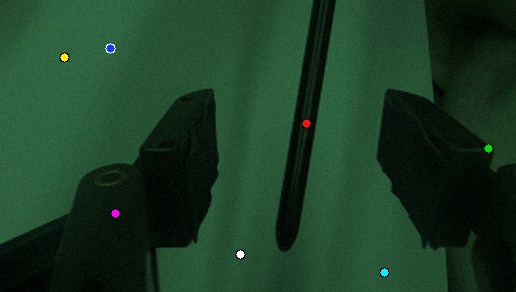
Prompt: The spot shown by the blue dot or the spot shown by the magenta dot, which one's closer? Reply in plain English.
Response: The nearer one is the spot shown by the magenta dot.

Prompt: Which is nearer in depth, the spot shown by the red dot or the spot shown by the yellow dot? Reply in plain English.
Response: The spot shown by the red dot is closer.

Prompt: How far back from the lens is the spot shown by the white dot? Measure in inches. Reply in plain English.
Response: Somewhere near 6.2 in.

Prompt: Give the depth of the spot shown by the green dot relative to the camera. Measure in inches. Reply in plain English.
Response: The depth is 2.8 in.

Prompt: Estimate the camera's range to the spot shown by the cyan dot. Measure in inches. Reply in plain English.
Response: I'd estimate 6.3 in.

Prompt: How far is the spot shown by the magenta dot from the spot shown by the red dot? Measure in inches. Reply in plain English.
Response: I get 2.2 in.

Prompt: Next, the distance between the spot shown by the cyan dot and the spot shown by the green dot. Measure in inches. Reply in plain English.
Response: Straight line: 4.1 in.

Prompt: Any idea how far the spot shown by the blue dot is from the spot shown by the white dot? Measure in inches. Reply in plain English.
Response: About 5.5 in.

